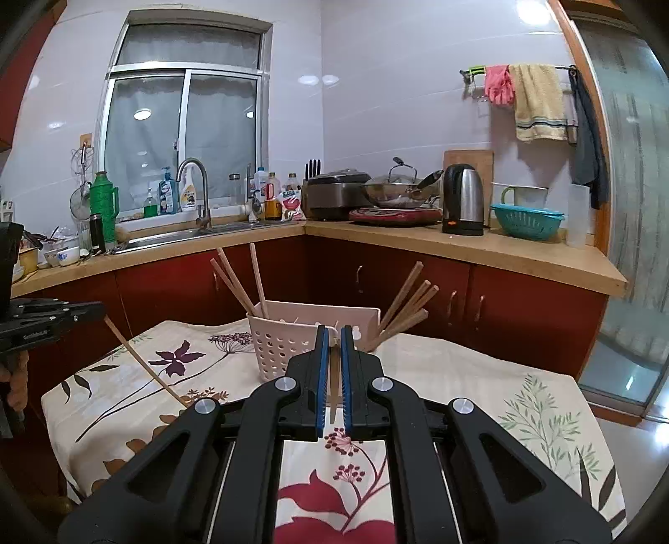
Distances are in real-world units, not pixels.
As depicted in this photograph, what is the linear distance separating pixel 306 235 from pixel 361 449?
92.9 centimetres

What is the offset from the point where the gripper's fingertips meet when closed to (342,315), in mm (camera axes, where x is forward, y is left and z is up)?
(252, -10, -31)

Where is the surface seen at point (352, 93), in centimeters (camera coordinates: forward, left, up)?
(142.7, -11.5, 117.6)

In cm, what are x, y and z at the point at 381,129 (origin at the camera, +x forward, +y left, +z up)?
(134.0, -27.1, 82.3)

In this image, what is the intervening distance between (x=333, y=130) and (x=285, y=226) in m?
0.992

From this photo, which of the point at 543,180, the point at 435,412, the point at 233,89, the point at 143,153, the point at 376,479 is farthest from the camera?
the point at 233,89

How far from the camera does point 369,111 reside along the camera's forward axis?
53.80 inches

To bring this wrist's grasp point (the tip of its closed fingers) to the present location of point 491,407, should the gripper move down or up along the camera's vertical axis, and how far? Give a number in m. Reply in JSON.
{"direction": "down", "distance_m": 0.183}

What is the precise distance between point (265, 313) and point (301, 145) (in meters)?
1.548

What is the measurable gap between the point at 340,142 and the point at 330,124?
0.625 feet

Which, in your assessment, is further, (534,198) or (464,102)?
(464,102)

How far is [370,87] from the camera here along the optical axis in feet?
4.294

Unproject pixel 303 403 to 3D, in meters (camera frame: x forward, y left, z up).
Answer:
(0.072, 0.010, -0.041)

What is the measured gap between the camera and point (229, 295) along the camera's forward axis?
92.5 centimetres

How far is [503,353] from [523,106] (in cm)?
93.8

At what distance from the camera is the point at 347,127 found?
1534 mm

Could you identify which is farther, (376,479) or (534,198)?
(534,198)

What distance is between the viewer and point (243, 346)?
52.7 cm

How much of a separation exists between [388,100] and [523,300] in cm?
130.9

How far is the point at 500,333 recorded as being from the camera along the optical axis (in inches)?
21.66

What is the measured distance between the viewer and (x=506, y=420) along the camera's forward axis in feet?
0.914

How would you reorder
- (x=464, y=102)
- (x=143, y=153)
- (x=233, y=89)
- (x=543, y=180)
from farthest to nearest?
1. (x=233, y=89)
2. (x=143, y=153)
3. (x=464, y=102)
4. (x=543, y=180)

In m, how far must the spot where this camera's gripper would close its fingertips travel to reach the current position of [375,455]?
0.251

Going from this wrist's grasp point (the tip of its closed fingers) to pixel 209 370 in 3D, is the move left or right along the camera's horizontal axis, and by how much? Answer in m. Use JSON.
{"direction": "left", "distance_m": 0.247}

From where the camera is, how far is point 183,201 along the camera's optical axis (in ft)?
4.100

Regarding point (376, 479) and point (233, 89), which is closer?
point (376, 479)

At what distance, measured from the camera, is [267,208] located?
4.562 feet
